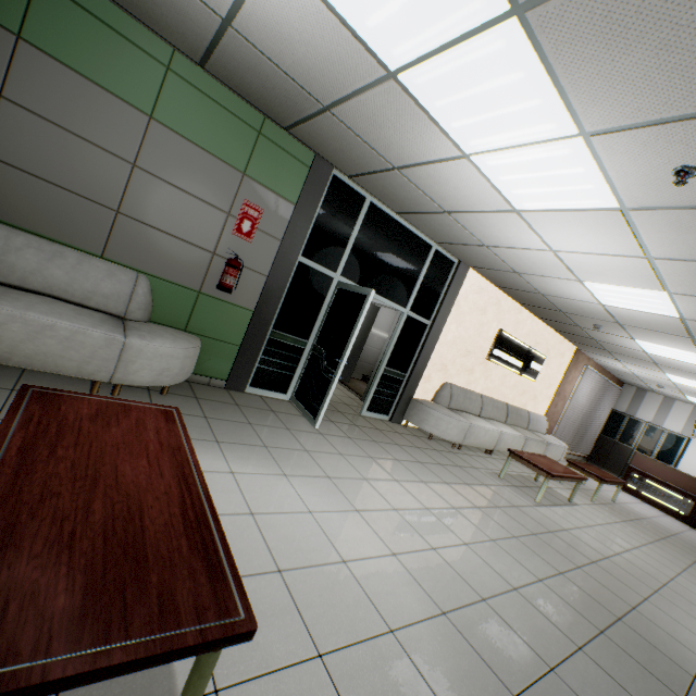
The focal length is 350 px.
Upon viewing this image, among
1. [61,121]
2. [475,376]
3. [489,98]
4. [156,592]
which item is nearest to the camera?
[156,592]

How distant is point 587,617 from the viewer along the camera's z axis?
2.89 m

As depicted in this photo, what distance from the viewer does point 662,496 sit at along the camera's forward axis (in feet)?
30.2

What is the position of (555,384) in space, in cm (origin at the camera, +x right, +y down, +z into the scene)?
(601, 106, 1010)

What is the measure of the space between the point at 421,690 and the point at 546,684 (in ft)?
3.02

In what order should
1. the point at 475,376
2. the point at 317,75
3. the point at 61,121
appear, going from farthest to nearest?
the point at 475,376, the point at 61,121, the point at 317,75

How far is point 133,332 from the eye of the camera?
3.30m

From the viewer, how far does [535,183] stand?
3.15 m

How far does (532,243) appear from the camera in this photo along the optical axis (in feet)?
14.5

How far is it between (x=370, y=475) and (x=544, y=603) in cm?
183

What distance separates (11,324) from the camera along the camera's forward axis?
2.67 meters

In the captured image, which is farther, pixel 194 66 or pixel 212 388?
pixel 212 388

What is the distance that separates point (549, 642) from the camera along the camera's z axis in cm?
239

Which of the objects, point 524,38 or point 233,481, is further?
point 233,481

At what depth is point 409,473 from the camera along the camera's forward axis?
14.5 feet

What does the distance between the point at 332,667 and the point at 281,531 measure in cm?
89

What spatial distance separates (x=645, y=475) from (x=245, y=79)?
499 inches

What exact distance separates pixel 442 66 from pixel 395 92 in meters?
0.52

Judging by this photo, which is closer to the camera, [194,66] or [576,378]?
[194,66]

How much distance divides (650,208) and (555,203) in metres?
0.73

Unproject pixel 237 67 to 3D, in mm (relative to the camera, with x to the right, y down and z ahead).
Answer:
(-1044, -2650, 3293)

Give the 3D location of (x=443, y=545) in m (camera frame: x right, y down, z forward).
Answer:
(0.84, 1.74, 3.06)

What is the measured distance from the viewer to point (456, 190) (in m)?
3.89
